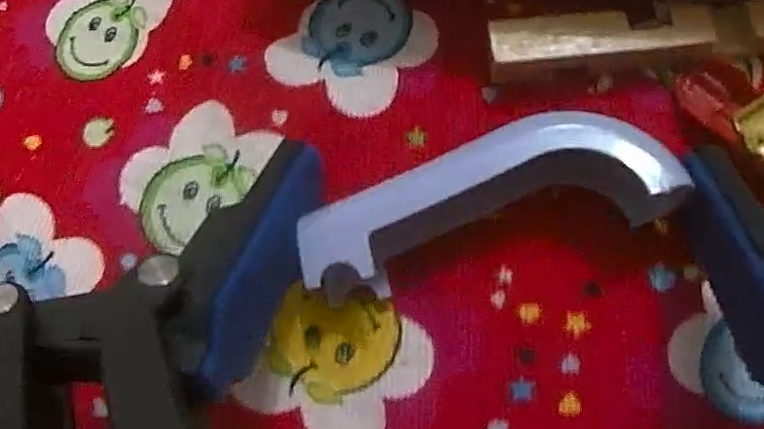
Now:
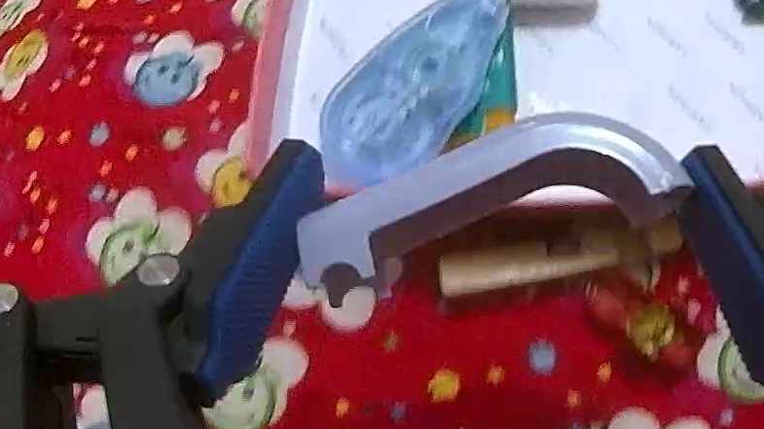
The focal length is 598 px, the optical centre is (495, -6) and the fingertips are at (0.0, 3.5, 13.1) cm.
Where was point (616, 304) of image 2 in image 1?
[712, 102]
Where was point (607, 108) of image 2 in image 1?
out of view
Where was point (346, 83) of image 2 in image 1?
out of view
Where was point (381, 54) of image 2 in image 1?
out of view
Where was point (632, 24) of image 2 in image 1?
out of view
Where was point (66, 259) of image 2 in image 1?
[20, 38]
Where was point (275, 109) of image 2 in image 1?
out of view
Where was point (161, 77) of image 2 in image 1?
out of view
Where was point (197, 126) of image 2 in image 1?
out of view
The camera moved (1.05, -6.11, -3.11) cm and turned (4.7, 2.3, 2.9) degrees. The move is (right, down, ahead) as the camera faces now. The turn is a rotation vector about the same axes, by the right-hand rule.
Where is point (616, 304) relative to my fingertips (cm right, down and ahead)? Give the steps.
Match in image 1: (712, 102)
Lens distortion: too large to triangulate
Depth by eye ≈ 16.4 cm
Right of the camera ≈ 3.7 cm
Down from the camera ≈ 9.6 cm
From the fingertips = (right, down, depth) − fingertips = (3.7, 9.6, 16.4) − (0.0, 3.5, 13.1) = (3.7, 6.1, 3.3) cm
Between the fingers? no
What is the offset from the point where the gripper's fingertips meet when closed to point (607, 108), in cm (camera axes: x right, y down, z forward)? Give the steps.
Match in image 1: out of view, so can't triangulate
Depth by eye ≈ 21.4 cm
Right of the camera ≈ 4.1 cm
Down from the camera ≈ 4.2 cm
From the fingertips = (right, down, depth) − fingertips = (4.1, 4.2, 21.4) − (0.0, 3.5, 13.1) = (4.1, 0.7, 8.3) cm
Between the fingers? no
